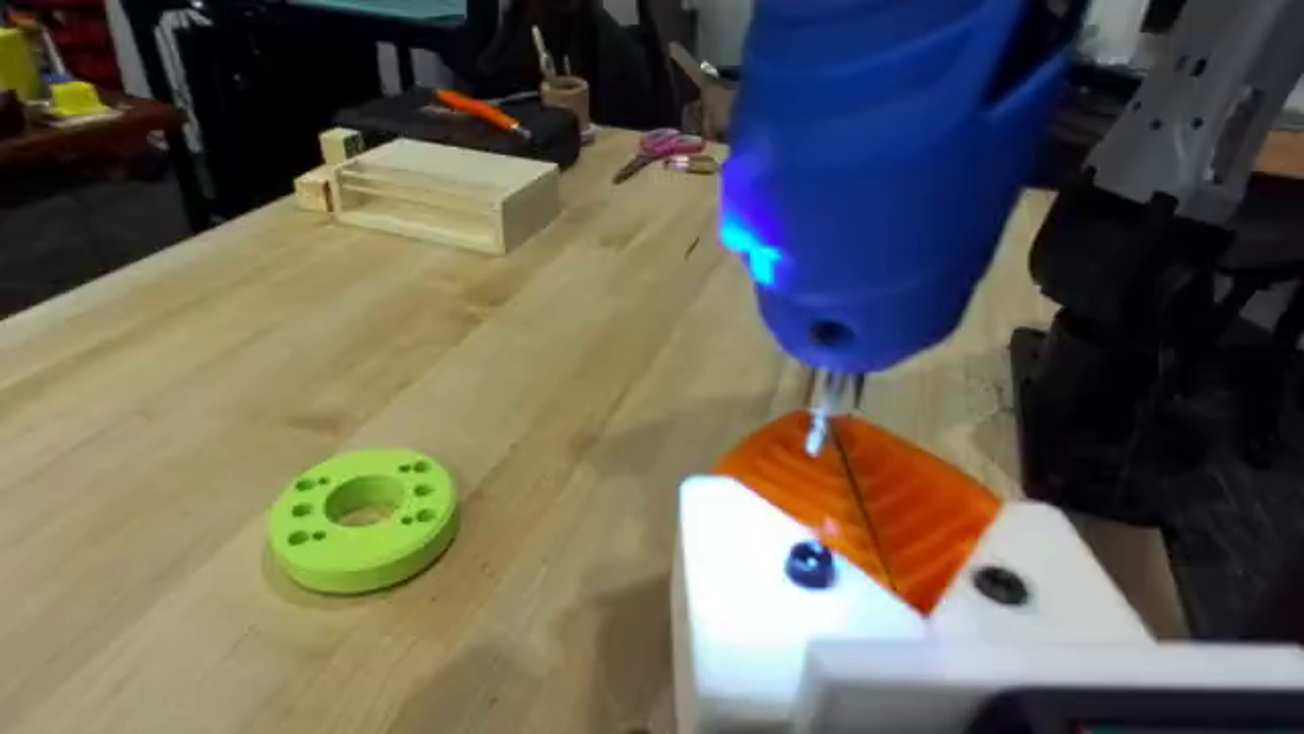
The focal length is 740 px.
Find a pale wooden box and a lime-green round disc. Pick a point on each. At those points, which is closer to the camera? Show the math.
Pale wooden box: pixel (459, 196), depth ≈ 66.5 cm
Lime-green round disc: pixel (363, 510), depth ≈ 38.6 cm
Compare the depths: 38.6 < 66.5
Closer to the camera: lime-green round disc
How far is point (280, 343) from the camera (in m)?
0.528
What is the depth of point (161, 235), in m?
2.607
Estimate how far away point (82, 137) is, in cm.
126.9
